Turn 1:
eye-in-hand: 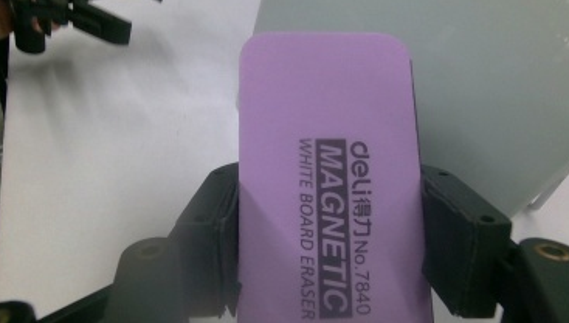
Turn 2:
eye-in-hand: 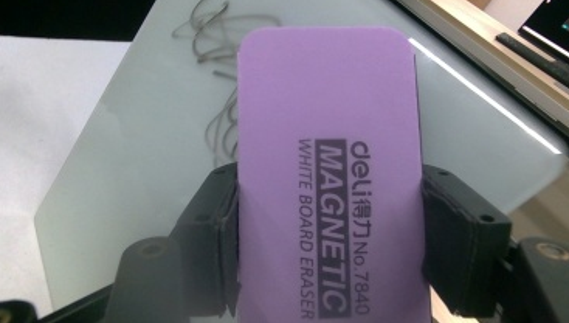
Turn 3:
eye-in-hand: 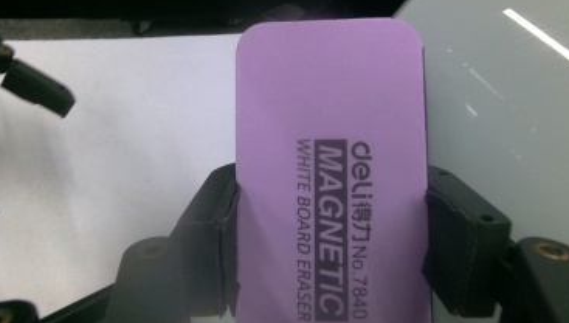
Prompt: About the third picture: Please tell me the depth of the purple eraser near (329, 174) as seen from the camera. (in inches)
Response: The camera is 3.4 inches from the purple eraser near (329, 174).

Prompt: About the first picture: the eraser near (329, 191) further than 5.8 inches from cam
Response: No

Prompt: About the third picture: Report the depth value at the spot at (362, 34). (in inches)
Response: About 3.5 inches from the camera.

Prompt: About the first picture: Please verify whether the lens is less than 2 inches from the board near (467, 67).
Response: No

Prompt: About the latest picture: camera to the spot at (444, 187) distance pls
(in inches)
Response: It's 3.2 inches away.

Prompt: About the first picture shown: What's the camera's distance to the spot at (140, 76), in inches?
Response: 13.5 inches or so.

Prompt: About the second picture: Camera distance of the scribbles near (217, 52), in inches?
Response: I'd say 6.9 inches.

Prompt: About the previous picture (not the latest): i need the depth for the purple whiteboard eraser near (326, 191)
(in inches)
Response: It's about 3.4 inches away.

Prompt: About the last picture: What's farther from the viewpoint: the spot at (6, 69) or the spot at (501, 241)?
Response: I think the spot at (6, 69).

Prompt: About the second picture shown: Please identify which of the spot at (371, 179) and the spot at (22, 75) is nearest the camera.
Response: The spot at (371, 179), it seems.

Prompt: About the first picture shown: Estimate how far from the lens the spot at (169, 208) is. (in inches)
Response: I'd say 9.5 inches.

